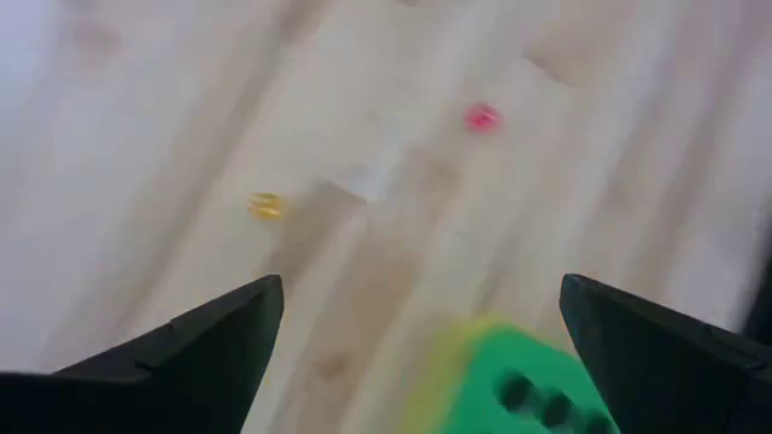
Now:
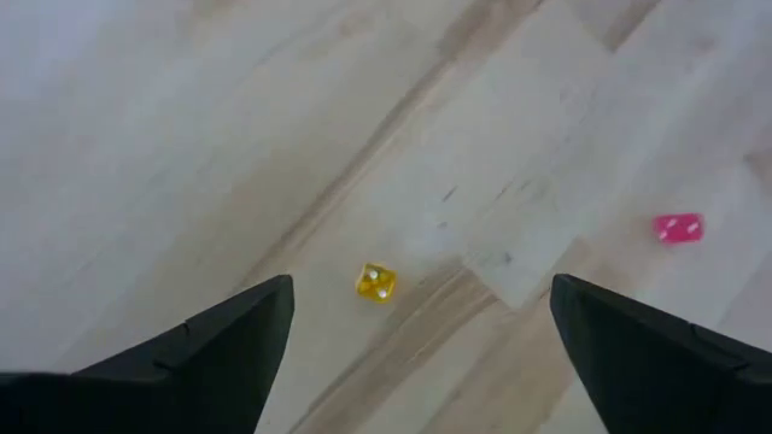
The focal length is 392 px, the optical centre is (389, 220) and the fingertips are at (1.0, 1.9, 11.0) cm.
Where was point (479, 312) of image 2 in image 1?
[350, 220]
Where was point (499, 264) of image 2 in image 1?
[358, 178]
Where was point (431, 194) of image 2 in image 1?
[293, 140]
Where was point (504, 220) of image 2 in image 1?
[353, 144]
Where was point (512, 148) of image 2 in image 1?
[346, 91]
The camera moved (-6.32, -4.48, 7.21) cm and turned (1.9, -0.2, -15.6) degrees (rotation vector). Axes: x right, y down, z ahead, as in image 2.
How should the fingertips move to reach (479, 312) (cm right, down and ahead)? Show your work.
Match in image 1: (350, 220)
Lens distortion: small
Corrected for the turn = (350, 220) rotated by (-1.9, 0.2, 15.6) degrees = (351, 223)
Disparity in x = 351 - 479 = -128 px
Pixels from centre = 351 - 389 = -38 px
Depth = (focal length · move right - pixels from centre · move ahead) / disparity = (392 · (-6.32) - (-38) · 7.21) / (-128) = (-2477.44 - (-273.98)) / (-128) = -2203.46 / (-128) = 17.2 cm
Right of the camera = (x - centre x) · depth / focal length = (479 - 389) · 17.2 / 392 = 3.9 cm
Down from the camera = (y - centre y) · depth / focal length = (312 - 220) · 17.2 / 392 = 4.0 cm
From the fingertips = (right, down, depth) - fingertips = (3.9, 4.0, 17.2) - (1.0, 1.9, 11.0) = (2.9, 2.1, 6.2) cm
Between the fingers? no
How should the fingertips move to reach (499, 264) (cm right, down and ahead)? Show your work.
Match in image 1: (358, 178)
Lens distortion: small
Corrected for the turn = (358, 178) rotated by (-1.9, 0.2, 15.6) degrees = (370, 184)
Disparity in x = 370 - 499 = -129 px
Pixels from centre = 370 - 389 = -19 px
Depth = (focal length · move right - pixels from centre · move ahead) / disparity = (392 · (-6.32) - (-19) · 7.21) / (-129) = (-2477.44 - (-136.99)) / (-129) = -2340.45 / (-129) = 18.1 cm
Right of the camera = (x - centre x) · depth / focal length = (499 - 389) · 18.1 / 392 = 5.1 cm
Down from the camera = (y - centre y) · depth / focal length = (264 - 220) · 18.1 / 392 = 2.0 cm
From the fingertips = (right, down, depth) - fingertips = (5.1, 2.0, 18.1) - (1.0, 1.9, 11.0) = (4.1, 0.1, 7.1) cm
Between the fingers? no
